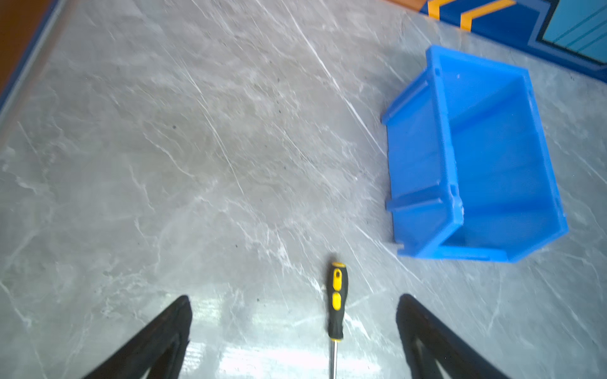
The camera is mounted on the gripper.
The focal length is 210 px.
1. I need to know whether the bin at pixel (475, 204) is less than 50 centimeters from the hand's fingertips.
yes
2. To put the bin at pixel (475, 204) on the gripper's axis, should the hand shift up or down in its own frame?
down
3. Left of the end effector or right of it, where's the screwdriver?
right
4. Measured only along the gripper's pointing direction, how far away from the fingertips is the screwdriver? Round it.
13 centimeters
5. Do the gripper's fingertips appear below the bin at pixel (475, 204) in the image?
yes
